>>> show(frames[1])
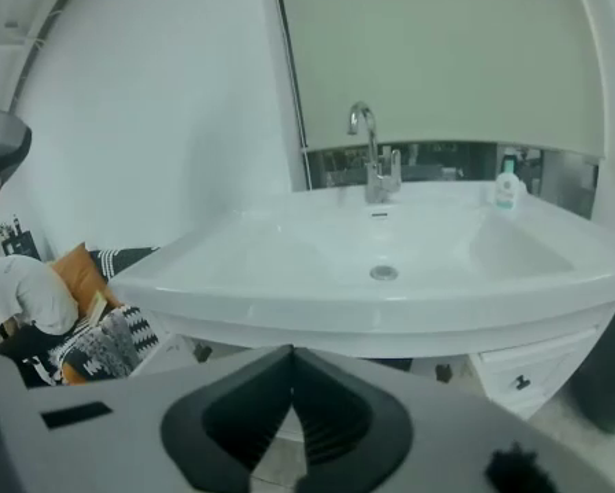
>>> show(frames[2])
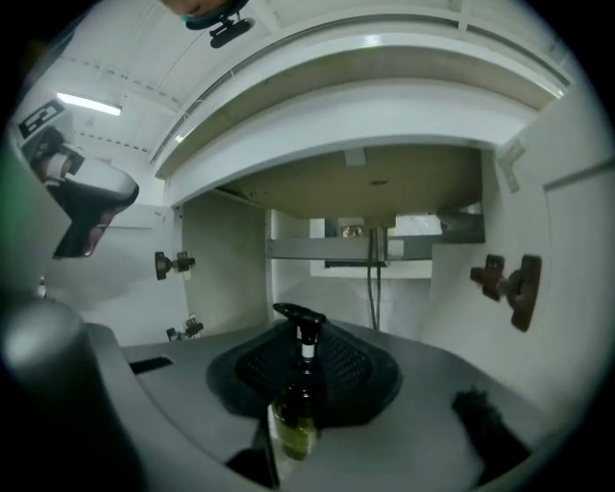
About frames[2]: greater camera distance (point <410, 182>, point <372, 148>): point <410, 182>
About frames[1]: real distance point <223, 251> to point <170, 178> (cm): 53.1
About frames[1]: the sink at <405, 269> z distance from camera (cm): 44.8
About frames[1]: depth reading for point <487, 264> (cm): 38.9
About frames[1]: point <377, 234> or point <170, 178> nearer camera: point <377, 234>
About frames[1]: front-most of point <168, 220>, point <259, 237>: point <259, 237>
